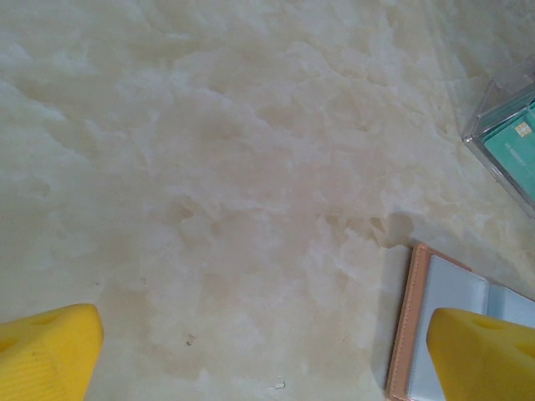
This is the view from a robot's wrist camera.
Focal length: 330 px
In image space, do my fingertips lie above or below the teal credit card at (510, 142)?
below
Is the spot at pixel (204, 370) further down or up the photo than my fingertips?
down
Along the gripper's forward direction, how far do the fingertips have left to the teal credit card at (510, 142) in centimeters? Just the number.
19.7
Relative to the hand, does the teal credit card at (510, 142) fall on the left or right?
right
